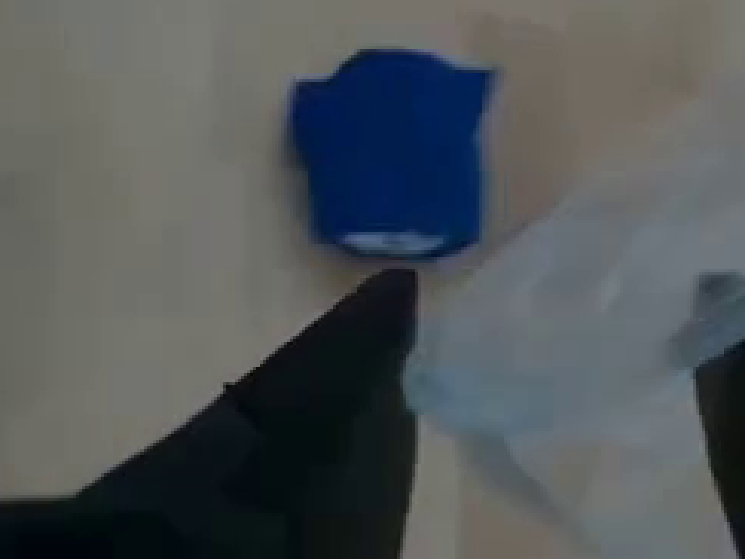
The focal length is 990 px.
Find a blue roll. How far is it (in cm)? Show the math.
Location: (389, 157)
Edge pixels: (287, 145), (482, 162)
Size in the image = sqrt((482 - 287)**2 + (162 - 145)**2) = 196 px
True size ~ 6.2 cm
Depth = focal length * true size / size in the image = 990 * 6.2 / 196 = 31.3 cm
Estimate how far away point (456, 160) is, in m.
0.301
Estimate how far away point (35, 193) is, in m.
0.292
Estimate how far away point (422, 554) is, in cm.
28.6
